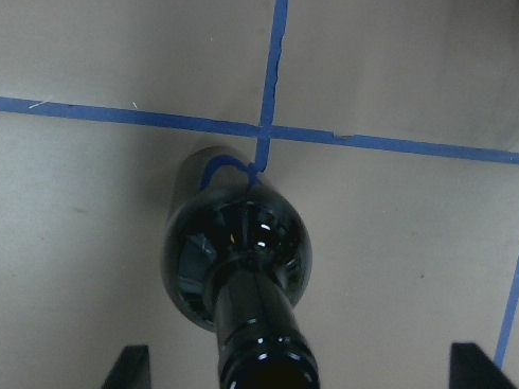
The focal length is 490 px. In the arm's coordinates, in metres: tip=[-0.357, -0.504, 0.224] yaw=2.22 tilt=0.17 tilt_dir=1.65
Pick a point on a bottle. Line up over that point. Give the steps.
Bottle: pixel (237, 253)
Going straight down, the gripper lands at: (296, 354)
Gap right in the picture ≈ -0.015 m
Gap up in the picture ≈ 0.019 m
Picture right, in the arm's axes = (cos(yaw), sin(yaw)) = (cos(2.22), sin(2.22)) = (-0.605, 0.797)
Picture up, in the arm's axes = (-sin(yaw), cos(yaw)) = (-0.797, -0.605)
Move = gap right * picture right + gap up * picture up = -0.015 * (-0.605, 0.797) + 0.019 * (-0.797, -0.605) = (-0.006, -0.023) m
New position = tip + move = (-0.357, -0.504) + (-0.006, -0.023) = (-0.363, -0.527) m
Length of the move = sqrt((-0.006)^2 + (-0.023)^2) = 0.024 m
Lined up already (within 0.02 m)? 0.024 >= 0.02, so no
